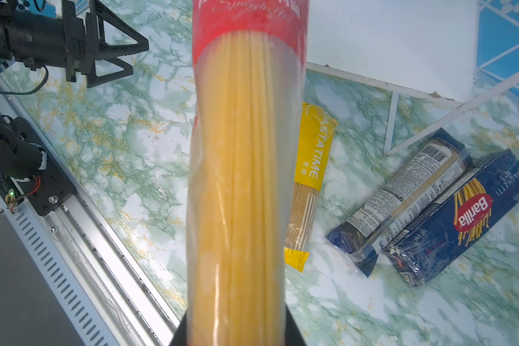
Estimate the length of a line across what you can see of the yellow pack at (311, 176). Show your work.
Physical size ≈ 26.9 cm
Edges: (299, 271), (321, 107)
Apparent size = √((321 - 299)² + (271 - 107)²) = 165 px
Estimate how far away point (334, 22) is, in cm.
30.9
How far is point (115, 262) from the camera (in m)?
0.393
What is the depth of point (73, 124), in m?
0.463
